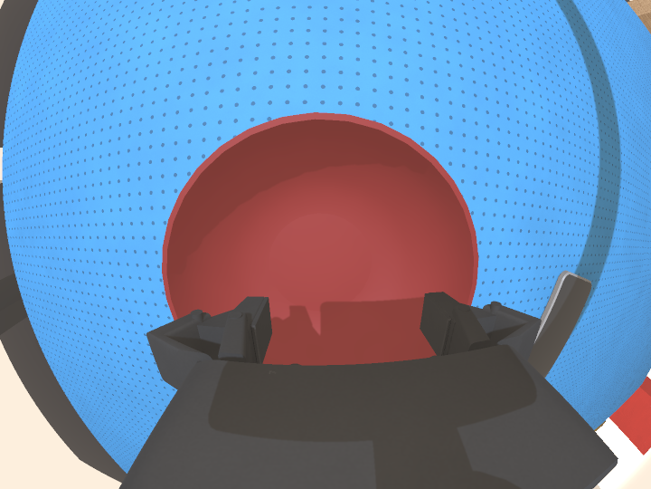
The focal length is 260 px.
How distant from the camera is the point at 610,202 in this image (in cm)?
16.1

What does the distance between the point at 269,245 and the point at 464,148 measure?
14.2 centimetres

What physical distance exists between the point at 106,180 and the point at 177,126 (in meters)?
0.074

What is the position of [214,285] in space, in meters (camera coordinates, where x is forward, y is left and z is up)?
(0.141, 0.065, -0.024)

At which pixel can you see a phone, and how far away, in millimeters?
(559,320), 181 millimeters

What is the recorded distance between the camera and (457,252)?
0.408ft

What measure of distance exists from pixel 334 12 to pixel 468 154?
5.17 inches

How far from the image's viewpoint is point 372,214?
0.493 ft

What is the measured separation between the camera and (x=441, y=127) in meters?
0.144

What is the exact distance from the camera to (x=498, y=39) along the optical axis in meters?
0.125

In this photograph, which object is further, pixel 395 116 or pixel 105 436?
pixel 105 436

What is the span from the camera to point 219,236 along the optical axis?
13.7 centimetres

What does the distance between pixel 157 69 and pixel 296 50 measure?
98mm

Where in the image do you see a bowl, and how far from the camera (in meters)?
[322, 238], 0.155 meters

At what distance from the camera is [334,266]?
0.160m

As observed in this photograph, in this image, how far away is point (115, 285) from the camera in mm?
162

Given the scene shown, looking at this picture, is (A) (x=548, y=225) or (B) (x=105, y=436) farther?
(B) (x=105, y=436)

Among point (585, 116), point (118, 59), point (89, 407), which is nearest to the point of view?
point (118, 59)

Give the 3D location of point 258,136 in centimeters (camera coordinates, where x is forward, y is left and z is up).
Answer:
(10.0, 2.8, 4.5)
